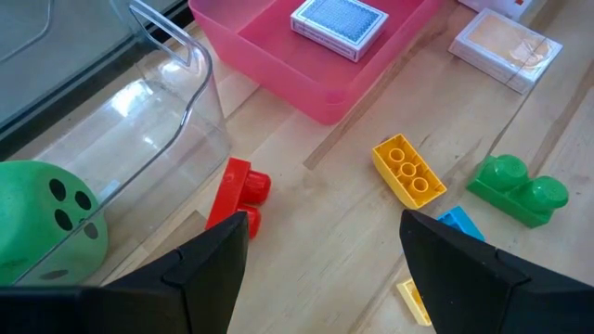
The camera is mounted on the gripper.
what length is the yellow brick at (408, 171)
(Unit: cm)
Estimated 6.4 cm.
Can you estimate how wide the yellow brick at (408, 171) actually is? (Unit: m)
roughly 0.037 m
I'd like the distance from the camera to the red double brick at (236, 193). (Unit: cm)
That's 24.3 cm.
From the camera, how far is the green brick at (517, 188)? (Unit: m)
Roughly 0.245 m from the viewpoint.
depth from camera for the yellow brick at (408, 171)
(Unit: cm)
It's 26.2 cm away.
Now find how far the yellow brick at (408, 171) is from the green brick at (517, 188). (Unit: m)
Close to 0.087 m.
